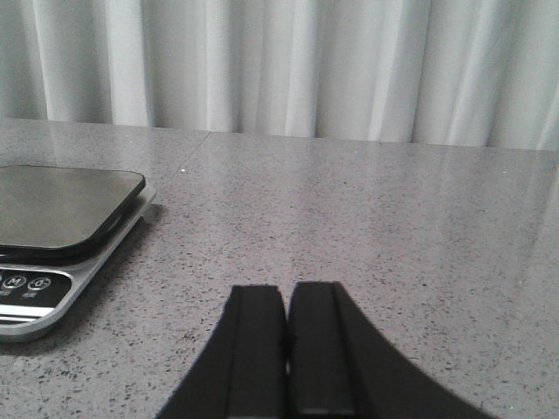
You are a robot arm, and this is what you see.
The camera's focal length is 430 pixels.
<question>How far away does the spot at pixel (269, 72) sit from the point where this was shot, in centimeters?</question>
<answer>About 69.5cm from the camera.</answer>
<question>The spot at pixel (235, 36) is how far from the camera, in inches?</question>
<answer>About 26.4in from the camera.</answer>
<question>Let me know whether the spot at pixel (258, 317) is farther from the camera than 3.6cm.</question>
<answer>yes</answer>
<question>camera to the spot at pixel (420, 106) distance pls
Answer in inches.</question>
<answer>I'd say 27.6in.</answer>
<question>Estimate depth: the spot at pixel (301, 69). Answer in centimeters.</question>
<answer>Looks like 67.6cm.</answer>
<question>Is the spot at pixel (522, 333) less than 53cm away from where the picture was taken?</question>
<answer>yes</answer>
